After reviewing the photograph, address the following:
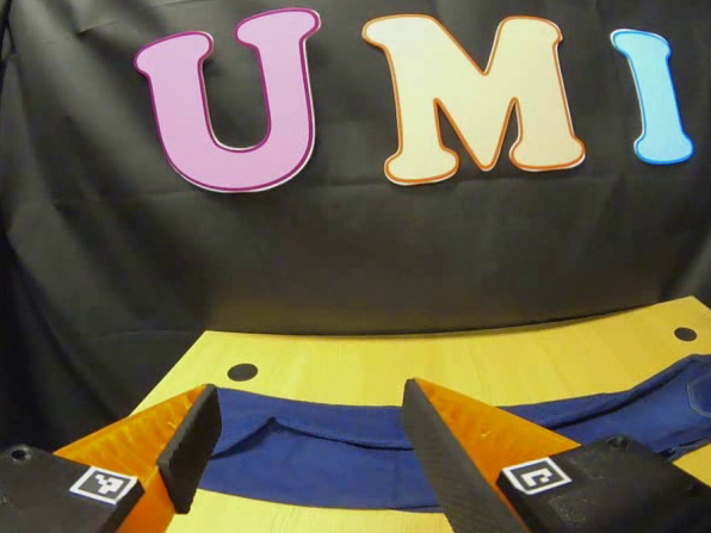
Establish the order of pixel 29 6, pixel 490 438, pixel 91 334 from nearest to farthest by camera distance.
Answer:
pixel 490 438 < pixel 29 6 < pixel 91 334

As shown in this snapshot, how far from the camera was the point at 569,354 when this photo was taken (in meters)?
0.593

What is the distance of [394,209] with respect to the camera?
57.8 centimetres

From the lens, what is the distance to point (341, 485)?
0.394m

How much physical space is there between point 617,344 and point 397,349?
0.426m

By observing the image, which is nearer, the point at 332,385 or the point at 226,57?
the point at 226,57

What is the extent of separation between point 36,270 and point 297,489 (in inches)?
29.83

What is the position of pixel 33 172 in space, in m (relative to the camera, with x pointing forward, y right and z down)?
(0.538, -0.636, -0.197)

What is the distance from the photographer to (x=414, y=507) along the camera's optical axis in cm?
35.4

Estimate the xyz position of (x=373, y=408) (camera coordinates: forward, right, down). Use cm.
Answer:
(53.5, 3.2, 24.1)

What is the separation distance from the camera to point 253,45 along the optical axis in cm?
45.5

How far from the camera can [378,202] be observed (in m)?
0.572

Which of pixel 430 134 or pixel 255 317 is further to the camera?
pixel 255 317

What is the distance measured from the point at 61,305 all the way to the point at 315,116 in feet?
2.427

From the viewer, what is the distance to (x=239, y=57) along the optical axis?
0.465 metres

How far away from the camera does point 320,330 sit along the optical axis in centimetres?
69.7

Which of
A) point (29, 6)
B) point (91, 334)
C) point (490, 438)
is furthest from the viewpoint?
point (91, 334)

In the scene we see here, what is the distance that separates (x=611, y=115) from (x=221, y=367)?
850 millimetres

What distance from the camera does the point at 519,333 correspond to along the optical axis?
678 millimetres

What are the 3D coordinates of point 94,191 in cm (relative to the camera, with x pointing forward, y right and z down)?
(56.1, -46.9, -14.5)

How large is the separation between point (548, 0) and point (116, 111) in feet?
2.493

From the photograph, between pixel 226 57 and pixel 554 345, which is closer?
pixel 226 57

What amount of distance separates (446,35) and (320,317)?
0.572 metres
